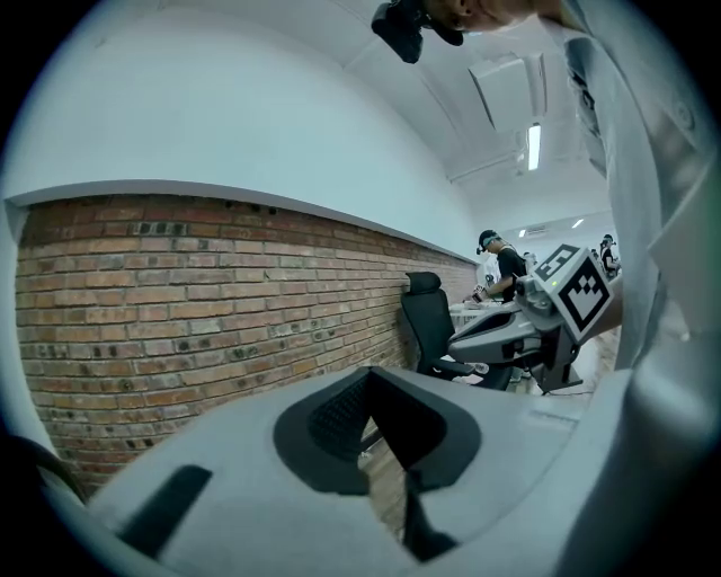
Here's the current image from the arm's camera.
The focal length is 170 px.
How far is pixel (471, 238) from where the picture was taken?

2839 mm

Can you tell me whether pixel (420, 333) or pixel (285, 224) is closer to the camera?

pixel (285, 224)

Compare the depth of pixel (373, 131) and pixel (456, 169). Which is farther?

pixel (456, 169)

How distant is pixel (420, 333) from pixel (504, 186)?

3958 mm

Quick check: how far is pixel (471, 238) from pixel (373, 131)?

2668 mm

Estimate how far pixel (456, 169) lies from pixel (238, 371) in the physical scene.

3494 mm

